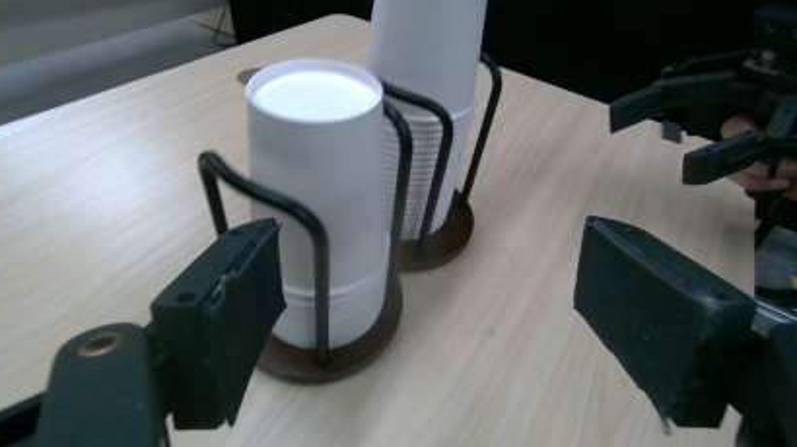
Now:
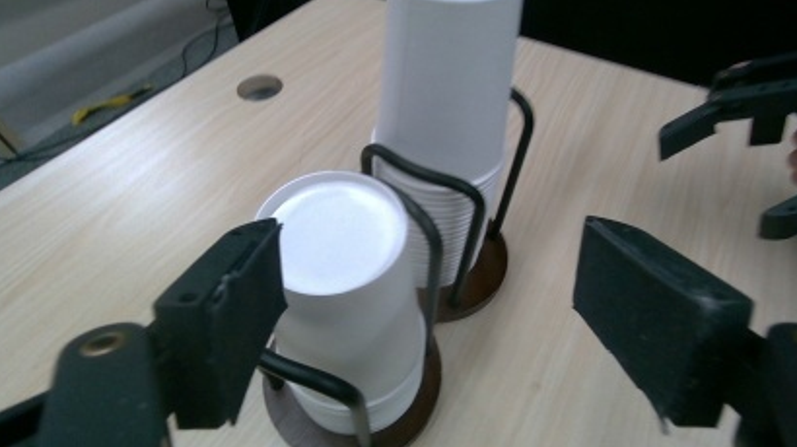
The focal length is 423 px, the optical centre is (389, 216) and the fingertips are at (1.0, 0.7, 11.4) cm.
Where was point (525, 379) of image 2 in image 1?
[481, 325]
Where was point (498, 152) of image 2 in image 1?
[469, 98]
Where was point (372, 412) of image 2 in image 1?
[334, 307]
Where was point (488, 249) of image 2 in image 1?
[456, 216]
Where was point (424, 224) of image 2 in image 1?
[399, 126]
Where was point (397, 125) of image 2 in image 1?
[383, 53]
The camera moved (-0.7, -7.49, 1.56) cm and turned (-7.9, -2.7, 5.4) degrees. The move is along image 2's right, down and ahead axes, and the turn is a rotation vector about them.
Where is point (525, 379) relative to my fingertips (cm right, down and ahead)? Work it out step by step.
Match in image 1: (481, 325)
Lens distortion: small
With the camera's turn undone = (481, 325) rotated by (7.9, 2.7, -5.4) degrees = (507, 256)
Parallax in y = 256 - 379 = -123 px
Pixels from centre = 256 - 216 = 40 px
Depth = (focal length * move down - pixels from centre * move ahead) / parallax = (423 * (-7.49) - 40 * 1.56) / (-123) = (-3168.27 - 62.4) / (-123) = -3230.67 / (-123) = 26.3 cm
Right of the camera: about 8.5 cm
Down from the camera: about 10.3 cm
From the fingertips = (right, down, depth) - fingertips = (8.5, 10.3, 26.3) - (1.0, 0.7, 11.4) = (7.5, 9.6, 14.9) cm
If I closed now, would that point be between the fingertips? no
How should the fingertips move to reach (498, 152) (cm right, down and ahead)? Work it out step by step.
Match in image 1: (469, 98)
Lens distortion: small
With the camera's turn undone = (469, 98) rotated by (7.9, 2.7, -5.4) degrees = (479, 22)
Parallax in y = 22 - 152 = -130 px
Pixels from centre = 22 - 216 = -194 px
Depth = (focal length * move down - pixels from centre * move ahead) / parallax = (423 * (-7.49) - (-194) * 1.56) / (-130) = (-3168.27 - (-302.64)) / (-130) = -2865.63 / (-130) = 22.0 cm
Right of the camera = (x - centre x) * depth / focal length = (498 - 389) * 22.0 / 423 = 5.7 cm
Down from the camera = (y - centre y) * depth / focal length = (152 - 216) * 22.0 / 423 = -3.3 cm
From the fingertips = (right, down, depth) - fingertips = (5.7, -3.3, 22.0) - (1.0, 0.7, 11.4) = (4.7, -4.0, 10.6) cm
If I closed now, would that point be between the fingertips? no
